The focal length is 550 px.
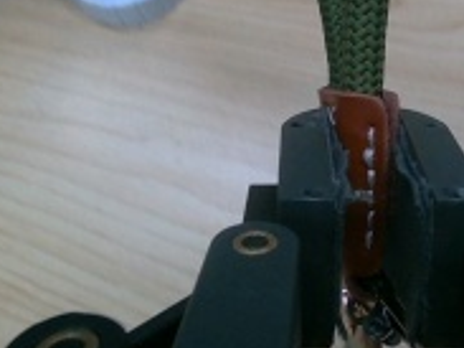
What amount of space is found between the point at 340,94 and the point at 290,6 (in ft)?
0.553

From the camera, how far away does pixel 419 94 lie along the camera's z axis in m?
0.221

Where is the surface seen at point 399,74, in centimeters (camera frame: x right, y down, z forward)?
(7.2, -4.2, 22.6)

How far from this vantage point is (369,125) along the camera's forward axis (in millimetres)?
91

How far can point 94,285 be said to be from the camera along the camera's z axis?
22.5 cm

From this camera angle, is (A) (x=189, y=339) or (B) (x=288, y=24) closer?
(A) (x=189, y=339)

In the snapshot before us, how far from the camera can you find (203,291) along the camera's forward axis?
0.214 ft

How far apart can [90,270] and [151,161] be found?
48mm

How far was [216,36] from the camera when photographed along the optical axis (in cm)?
25.0

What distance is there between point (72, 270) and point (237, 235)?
6.63 inches

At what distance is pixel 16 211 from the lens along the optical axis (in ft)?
0.794

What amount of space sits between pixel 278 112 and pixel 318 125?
0.455 feet

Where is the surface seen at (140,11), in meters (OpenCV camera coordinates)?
(-0.041, -0.074, 0.253)

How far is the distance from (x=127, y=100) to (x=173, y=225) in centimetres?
6.1

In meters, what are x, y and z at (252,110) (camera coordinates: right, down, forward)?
(0.009, -0.027, 0.235)

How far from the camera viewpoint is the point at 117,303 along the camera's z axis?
0.221 metres

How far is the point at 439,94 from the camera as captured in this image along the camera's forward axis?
0.720ft

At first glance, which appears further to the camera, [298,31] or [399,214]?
[298,31]

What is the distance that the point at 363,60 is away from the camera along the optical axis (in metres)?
0.090

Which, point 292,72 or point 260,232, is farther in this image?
point 292,72

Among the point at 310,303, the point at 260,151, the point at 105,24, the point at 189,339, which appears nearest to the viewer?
the point at 189,339

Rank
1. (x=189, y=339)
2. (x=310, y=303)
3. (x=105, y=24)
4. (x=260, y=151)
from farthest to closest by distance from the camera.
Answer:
(x=105, y=24), (x=260, y=151), (x=310, y=303), (x=189, y=339)

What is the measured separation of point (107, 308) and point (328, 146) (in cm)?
15.6
